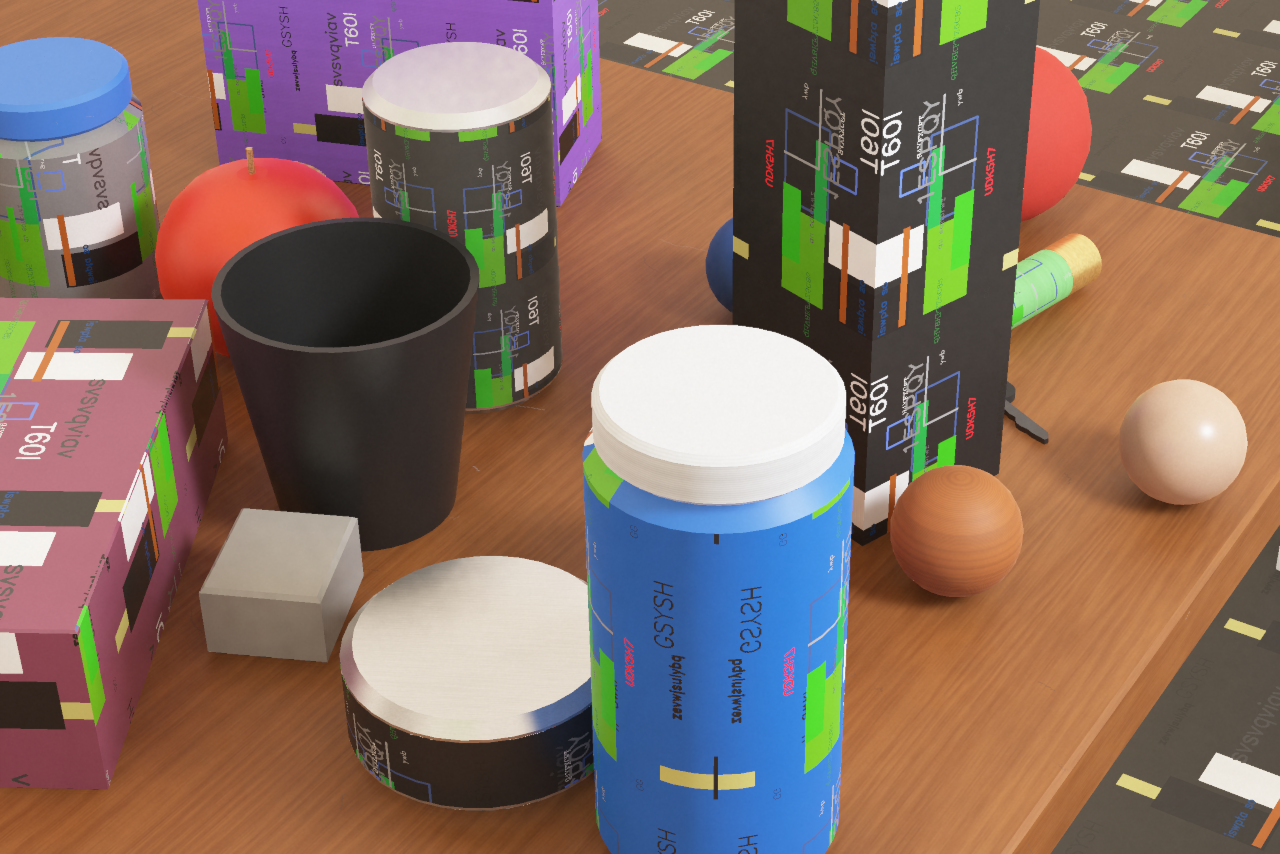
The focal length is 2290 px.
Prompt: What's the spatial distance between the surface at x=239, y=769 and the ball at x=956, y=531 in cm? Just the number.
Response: 23.3

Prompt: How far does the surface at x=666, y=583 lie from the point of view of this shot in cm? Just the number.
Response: 57.2

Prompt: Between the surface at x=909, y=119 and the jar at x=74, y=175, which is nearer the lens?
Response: surface at x=909, y=119

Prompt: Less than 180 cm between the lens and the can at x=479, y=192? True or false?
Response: true

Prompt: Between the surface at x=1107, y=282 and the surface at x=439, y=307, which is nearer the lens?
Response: surface at x=439, y=307

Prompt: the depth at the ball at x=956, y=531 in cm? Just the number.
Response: 72.0

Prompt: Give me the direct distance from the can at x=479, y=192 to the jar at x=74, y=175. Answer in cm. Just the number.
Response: 16.8

